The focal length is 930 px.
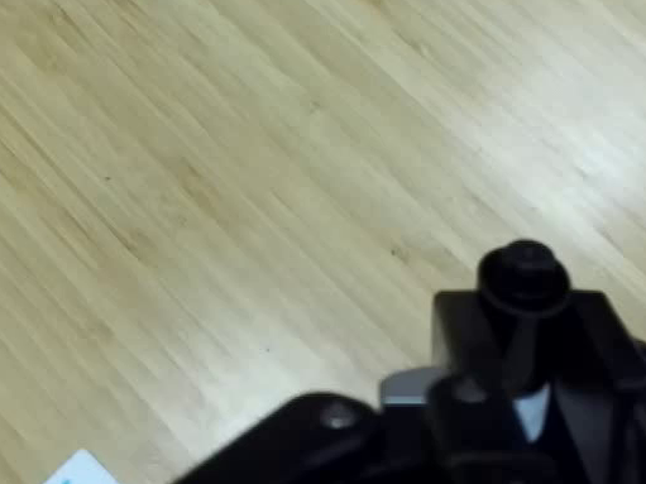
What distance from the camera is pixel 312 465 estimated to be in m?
0.109

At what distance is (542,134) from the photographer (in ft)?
1.194

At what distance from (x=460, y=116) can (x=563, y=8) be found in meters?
0.070

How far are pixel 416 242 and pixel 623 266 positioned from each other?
0.078 m

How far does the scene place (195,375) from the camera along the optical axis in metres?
0.329

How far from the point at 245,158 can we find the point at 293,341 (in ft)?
0.250

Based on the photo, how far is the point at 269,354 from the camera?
332mm

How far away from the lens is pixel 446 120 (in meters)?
0.367

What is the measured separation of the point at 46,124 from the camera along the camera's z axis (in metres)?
0.368

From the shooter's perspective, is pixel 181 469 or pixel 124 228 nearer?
pixel 181 469

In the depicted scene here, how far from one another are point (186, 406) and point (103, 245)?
2.74 inches

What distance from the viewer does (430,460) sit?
11.7 cm

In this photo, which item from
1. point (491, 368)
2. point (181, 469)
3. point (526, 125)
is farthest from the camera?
point (526, 125)

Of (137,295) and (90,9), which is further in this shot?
(90,9)

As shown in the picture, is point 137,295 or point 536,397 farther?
point 137,295

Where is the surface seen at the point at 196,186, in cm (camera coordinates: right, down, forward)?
(-4.8, -2.1, 35.7)

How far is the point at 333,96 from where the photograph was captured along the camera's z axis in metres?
0.371

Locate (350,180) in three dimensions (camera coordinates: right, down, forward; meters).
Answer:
(0.011, -0.024, 0.358)

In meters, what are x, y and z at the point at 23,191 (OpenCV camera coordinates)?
(-0.114, -0.019, 0.357)

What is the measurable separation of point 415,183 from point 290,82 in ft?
0.219

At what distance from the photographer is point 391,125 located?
0.366m

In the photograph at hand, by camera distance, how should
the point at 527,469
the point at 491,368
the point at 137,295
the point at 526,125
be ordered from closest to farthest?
1. the point at 527,469
2. the point at 491,368
3. the point at 137,295
4. the point at 526,125

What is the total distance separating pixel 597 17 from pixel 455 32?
6.1cm
